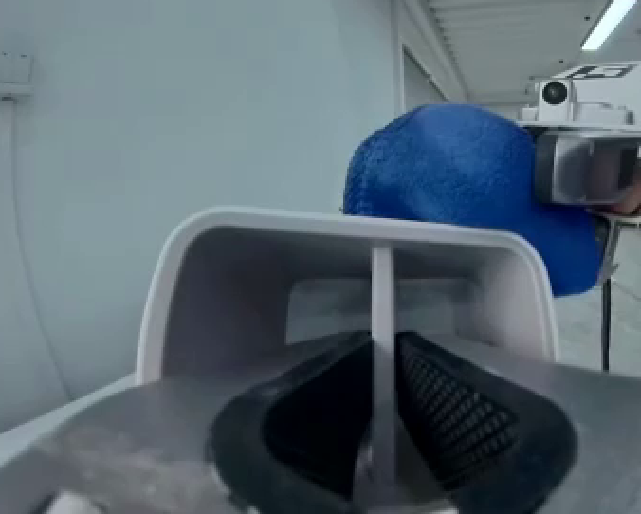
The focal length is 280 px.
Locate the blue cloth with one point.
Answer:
(459, 181)

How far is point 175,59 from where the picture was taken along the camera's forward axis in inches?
21.56

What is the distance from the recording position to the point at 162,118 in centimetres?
57.0

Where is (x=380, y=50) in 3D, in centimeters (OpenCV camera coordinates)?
(32.2, -122.9, 140.1)

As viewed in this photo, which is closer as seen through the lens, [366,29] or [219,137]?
[219,137]

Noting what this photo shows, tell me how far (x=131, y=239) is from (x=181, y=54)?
0.433 m

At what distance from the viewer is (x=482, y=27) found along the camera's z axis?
198.0 cm

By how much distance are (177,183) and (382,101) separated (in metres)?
1.364

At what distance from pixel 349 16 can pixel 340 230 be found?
1.496 m

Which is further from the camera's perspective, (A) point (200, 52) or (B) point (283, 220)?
(A) point (200, 52)

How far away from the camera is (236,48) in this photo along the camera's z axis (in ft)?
2.181

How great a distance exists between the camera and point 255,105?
776 mm

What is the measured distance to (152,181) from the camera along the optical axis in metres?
0.593

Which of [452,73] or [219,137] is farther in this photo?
[452,73]

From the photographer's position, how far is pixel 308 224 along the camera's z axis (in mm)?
105

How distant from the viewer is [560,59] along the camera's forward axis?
2.204 m

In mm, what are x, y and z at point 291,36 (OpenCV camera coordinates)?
(-133, -743, 815)

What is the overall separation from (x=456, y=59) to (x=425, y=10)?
1.508 metres
